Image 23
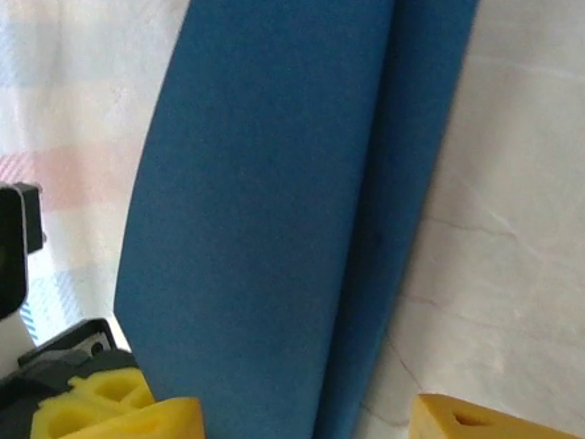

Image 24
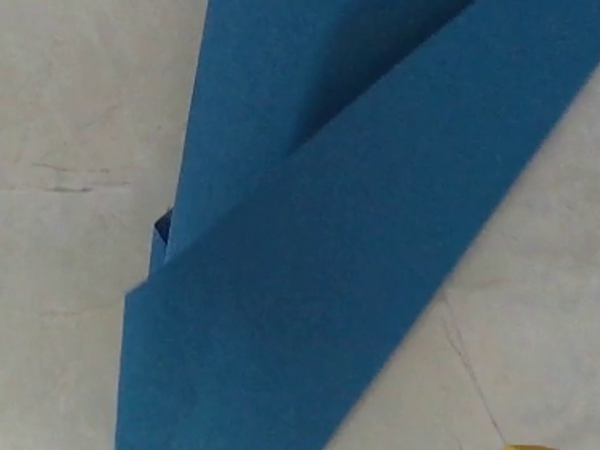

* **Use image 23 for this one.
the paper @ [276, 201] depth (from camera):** 10 centimeters
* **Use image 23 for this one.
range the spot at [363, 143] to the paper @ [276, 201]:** 2 centimeters
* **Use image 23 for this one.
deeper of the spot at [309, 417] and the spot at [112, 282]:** the spot at [112, 282]
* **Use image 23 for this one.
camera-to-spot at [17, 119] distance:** 43 centimeters
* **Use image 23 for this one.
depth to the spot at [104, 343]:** 20 centimeters
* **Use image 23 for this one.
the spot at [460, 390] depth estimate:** 10 centimeters
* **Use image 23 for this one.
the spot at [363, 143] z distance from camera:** 9 centimeters
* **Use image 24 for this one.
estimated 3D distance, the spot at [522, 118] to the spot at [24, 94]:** 10 centimeters
